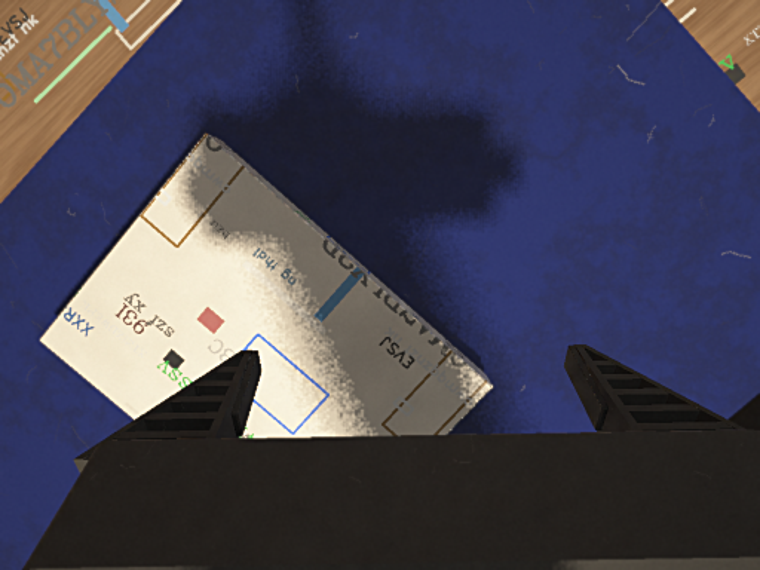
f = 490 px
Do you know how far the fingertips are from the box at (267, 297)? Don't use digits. thirteen centimetres
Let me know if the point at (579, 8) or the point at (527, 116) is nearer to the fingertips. the point at (527, 116)
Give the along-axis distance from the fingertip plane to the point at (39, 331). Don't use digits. twelve centimetres
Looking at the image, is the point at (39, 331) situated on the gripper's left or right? left
